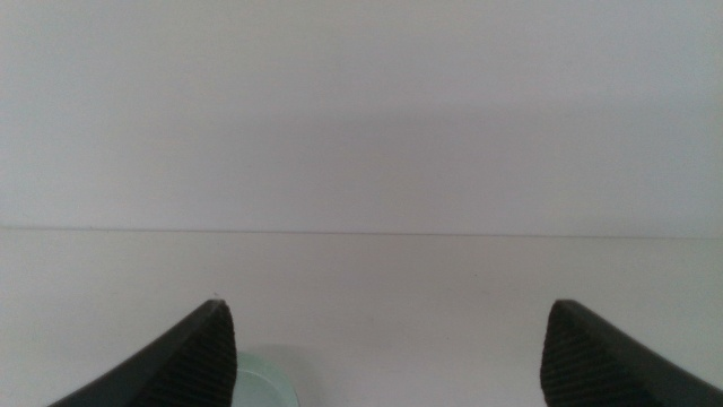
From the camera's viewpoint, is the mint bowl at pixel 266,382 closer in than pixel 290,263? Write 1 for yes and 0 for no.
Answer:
1
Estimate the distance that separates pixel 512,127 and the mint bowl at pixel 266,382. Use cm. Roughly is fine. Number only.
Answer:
36
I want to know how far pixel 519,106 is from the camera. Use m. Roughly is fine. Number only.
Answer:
0.52
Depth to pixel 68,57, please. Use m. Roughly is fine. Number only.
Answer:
0.59
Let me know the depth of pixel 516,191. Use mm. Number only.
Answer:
586
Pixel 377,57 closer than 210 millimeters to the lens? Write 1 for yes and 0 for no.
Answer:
0
